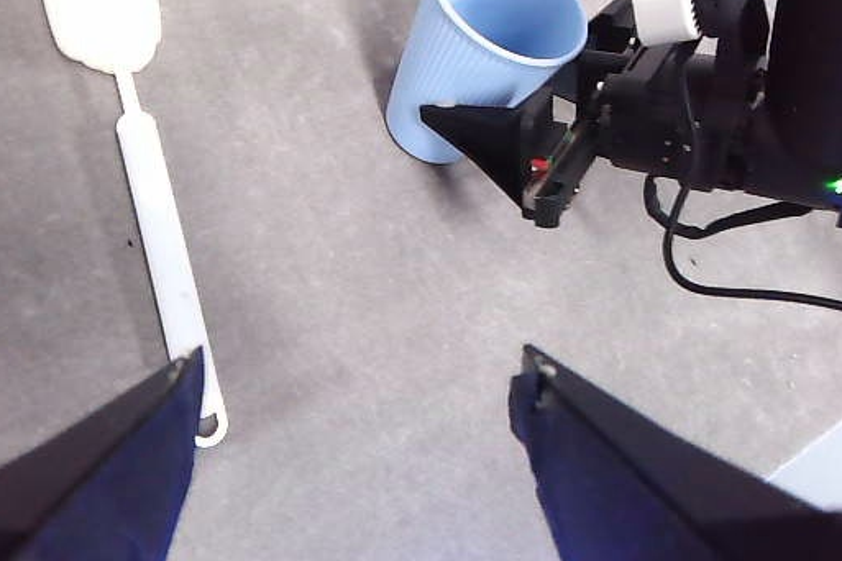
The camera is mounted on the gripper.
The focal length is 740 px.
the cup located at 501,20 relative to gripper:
Right: 7.8 cm / up: 3.2 cm / forward: 31.6 cm
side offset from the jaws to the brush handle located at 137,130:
Left: 11.2 cm
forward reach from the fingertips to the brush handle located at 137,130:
24.9 cm
